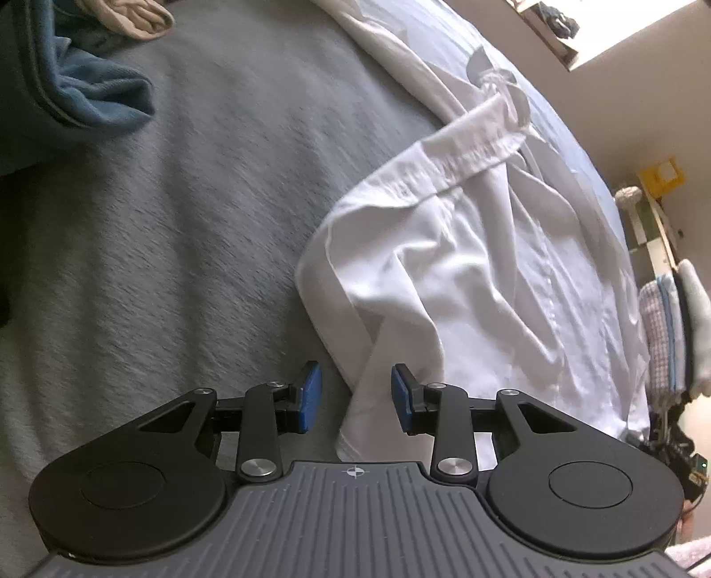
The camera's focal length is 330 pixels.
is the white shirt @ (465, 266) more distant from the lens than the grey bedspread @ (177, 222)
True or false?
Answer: True.
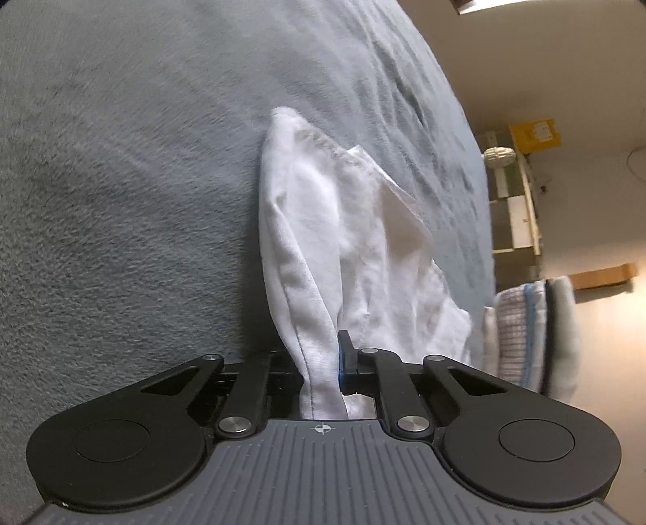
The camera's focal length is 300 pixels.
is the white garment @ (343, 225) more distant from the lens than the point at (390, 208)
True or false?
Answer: False.
